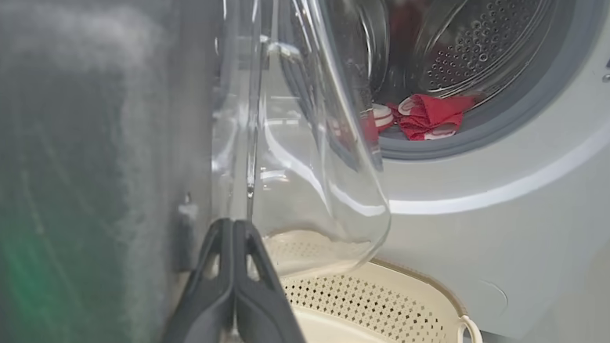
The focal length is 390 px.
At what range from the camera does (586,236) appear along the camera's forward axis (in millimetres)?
516

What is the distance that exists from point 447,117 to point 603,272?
2.009 feet

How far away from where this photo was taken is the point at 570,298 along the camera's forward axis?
78.8cm

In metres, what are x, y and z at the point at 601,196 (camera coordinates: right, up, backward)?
(0.324, -0.027, -0.484)

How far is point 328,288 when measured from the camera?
0.609 m

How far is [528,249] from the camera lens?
1.774 feet

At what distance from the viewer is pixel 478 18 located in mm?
657

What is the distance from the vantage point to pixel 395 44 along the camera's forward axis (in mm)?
703

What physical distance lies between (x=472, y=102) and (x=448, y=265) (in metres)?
0.228

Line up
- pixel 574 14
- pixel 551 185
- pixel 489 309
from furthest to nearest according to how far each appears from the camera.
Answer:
pixel 489 309, pixel 551 185, pixel 574 14

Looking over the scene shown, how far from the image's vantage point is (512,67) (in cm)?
46.1

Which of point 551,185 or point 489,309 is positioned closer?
point 551,185

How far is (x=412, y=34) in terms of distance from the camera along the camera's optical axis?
2.260 feet

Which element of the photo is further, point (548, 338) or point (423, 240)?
point (548, 338)

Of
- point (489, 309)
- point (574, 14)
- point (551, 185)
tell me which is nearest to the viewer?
point (574, 14)

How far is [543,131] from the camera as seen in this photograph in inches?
18.42

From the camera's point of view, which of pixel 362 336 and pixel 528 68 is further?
pixel 362 336

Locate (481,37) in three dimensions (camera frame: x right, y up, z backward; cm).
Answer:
(27.3, 20.9, -65.6)

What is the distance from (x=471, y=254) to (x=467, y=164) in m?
0.131

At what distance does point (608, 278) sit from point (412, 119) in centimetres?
63.0

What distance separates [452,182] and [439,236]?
0.080 meters

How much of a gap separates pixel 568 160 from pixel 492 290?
0.215 metres

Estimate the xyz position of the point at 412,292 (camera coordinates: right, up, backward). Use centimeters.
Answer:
(14.6, -17.0, -57.7)
